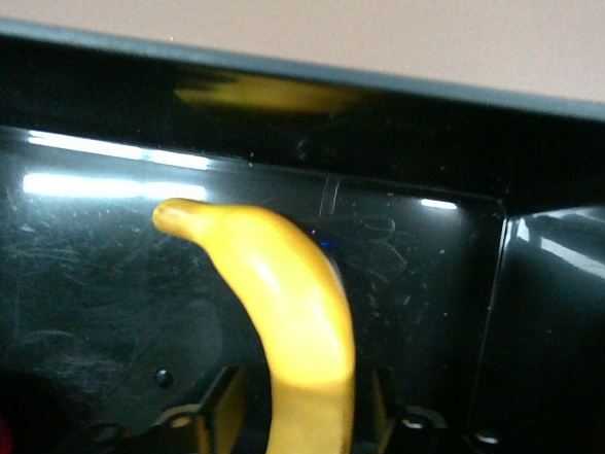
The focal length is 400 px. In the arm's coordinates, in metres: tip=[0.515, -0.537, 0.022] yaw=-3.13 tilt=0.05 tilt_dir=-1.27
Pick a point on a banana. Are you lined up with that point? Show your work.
Banana: pixel (292, 330)
Where the gripper would land: (307, 402)
Gap right in the picture ≈ -0.003 m
Gap up in the picture ≈ 0.035 m
Picture right, in the arm's axes = (cos(yaw), sin(yaw)) = (cos(-3.13), sin(-3.13)) = (-1.000, -0.012)
Picture up, in the arm's axes = (-sin(yaw), cos(yaw)) = (0.012, -1.000)
Move = gap right × picture right + gap up × picture up = -0.003 × (-1.000, -0.012) + 0.035 × (0.012, -1.000) = (0.003, -0.035) m
Target = tip + move = (0.515, -0.537) + (0.003, -0.035) = (0.518, -0.572) m
Distance to move = √(0.003² + (-0.035)²) = 0.035 m
Lined up (within 0.02 m)? 0.035 ≥ 0.02, so no
